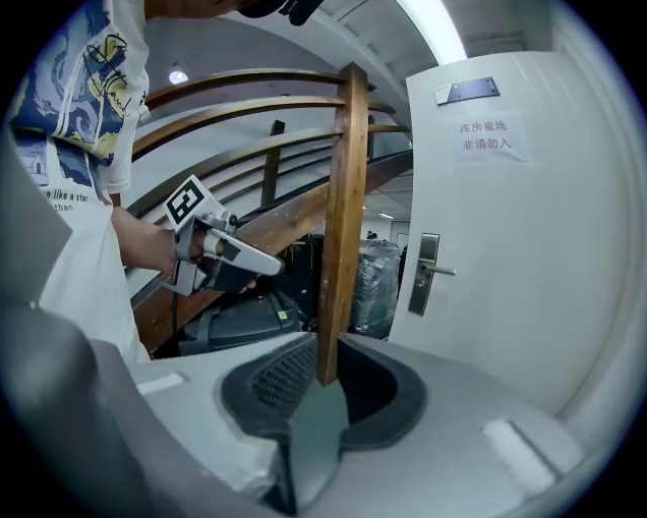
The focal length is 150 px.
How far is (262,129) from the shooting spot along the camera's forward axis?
157.6cm

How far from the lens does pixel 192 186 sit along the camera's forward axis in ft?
0.512

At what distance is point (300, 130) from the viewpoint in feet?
1.854

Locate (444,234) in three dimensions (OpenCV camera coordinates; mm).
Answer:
(442, -90, 476)

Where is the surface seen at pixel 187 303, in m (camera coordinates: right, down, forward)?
(-0.551, 0.182, 0.494)

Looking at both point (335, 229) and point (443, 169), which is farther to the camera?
point (335, 229)

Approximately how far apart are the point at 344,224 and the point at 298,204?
251 millimetres

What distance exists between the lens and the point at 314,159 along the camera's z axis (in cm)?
211.8

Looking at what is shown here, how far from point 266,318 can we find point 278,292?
26.1cm

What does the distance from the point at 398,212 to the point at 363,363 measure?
4348mm

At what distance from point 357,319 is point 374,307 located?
0.190 meters

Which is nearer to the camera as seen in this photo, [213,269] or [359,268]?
[213,269]

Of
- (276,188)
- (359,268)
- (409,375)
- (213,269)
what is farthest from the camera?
(276,188)

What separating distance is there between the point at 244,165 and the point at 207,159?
5.022ft

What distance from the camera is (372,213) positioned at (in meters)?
3.485

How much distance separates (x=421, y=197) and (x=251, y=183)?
184.4 centimetres

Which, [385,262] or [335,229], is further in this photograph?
[385,262]

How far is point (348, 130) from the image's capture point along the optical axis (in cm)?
69.1

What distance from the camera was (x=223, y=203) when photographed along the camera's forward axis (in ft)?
5.019

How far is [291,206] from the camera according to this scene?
0.716 metres

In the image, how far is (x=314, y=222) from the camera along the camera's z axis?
2.694ft

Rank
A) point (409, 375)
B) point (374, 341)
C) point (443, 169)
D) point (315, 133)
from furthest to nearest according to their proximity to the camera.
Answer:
1. point (315, 133)
2. point (443, 169)
3. point (374, 341)
4. point (409, 375)

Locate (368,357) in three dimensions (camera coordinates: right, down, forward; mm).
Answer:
(25, 56, 76)
